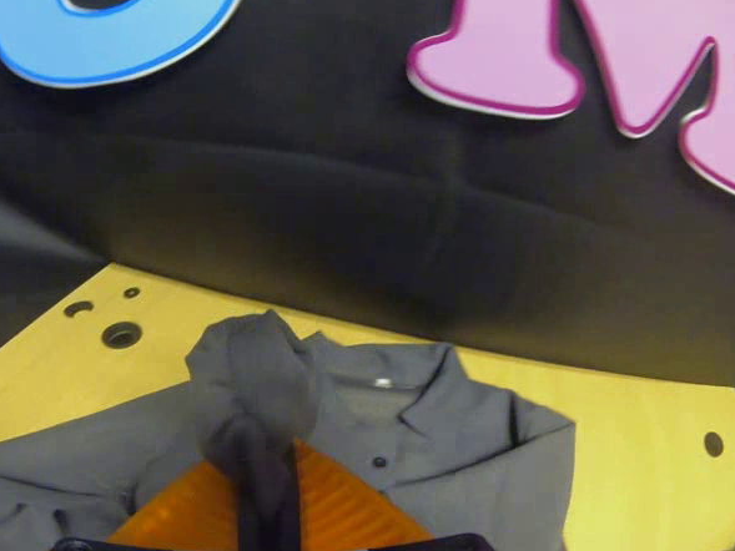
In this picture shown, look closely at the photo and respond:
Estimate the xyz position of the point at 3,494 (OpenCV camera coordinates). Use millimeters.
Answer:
(-277, 215, 174)

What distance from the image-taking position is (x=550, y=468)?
0.327 meters

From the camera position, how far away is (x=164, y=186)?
13.86 inches

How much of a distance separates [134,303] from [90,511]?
35.6cm

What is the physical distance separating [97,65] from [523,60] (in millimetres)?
319

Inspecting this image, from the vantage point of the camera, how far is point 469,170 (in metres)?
0.289

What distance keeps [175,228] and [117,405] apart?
9.17 inches

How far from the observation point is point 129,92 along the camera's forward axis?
0.261m

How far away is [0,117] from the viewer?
27.8 cm

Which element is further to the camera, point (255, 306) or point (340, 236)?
point (255, 306)

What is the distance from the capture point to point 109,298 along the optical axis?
0.487 m

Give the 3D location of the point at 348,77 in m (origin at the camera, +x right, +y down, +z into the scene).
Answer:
(-0.005, -0.153, 0.246)

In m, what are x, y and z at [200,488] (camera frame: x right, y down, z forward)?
(-0.046, 0.074, 0.098)

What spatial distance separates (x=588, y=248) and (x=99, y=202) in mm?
526

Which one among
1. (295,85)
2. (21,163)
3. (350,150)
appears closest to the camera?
(295,85)

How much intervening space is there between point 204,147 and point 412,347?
33.5cm

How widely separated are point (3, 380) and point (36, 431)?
0.416 feet

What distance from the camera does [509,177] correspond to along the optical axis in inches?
11.26

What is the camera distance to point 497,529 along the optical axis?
27.4 cm

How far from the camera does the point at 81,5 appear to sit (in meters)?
0.182

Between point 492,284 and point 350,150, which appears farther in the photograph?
point 492,284

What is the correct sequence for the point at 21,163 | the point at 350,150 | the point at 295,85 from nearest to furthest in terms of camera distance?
the point at 295,85, the point at 350,150, the point at 21,163

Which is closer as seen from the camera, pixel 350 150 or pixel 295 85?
pixel 295 85
